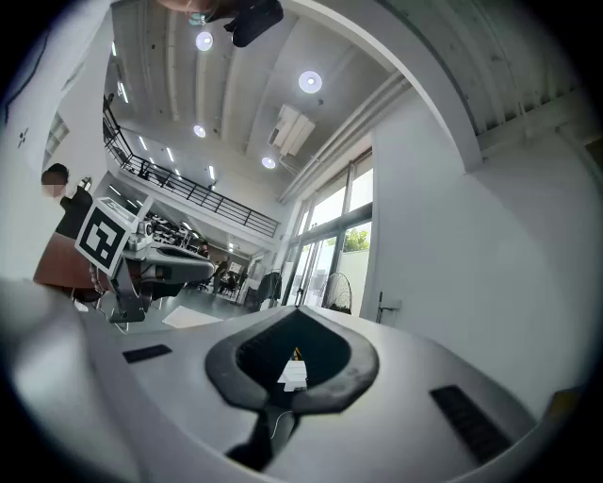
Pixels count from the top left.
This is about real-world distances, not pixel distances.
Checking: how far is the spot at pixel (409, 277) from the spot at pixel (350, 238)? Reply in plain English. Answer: The spot at pixel (409, 277) and the spot at pixel (350, 238) sit about 1.62 m from each other.
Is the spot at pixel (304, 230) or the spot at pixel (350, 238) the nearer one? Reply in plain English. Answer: Depth-wise, of the spot at pixel (304, 230) and the spot at pixel (350, 238), the nearer is the spot at pixel (350, 238).
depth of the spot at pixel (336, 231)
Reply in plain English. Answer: The estimated depth of the spot at pixel (336, 231) from the camera is 3.07 m.
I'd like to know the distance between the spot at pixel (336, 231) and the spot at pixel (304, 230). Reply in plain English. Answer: The distance from the spot at pixel (336, 231) to the spot at pixel (304, 230) is 1.84 m.
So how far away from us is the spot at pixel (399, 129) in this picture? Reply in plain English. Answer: From where the picture was taken, the spot at pixel (399, 129) is about 1.82 m away.
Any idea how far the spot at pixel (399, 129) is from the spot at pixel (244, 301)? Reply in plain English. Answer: The straight-line distance between the spot at pixel (399, 129) and the spot at pixel (244, 301) is 6.79 m.
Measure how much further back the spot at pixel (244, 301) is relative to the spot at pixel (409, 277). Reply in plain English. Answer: From the camera, the spot at pixel (244, 301) is more distant than the spot at pixel (409, 277) by 4.09 m.
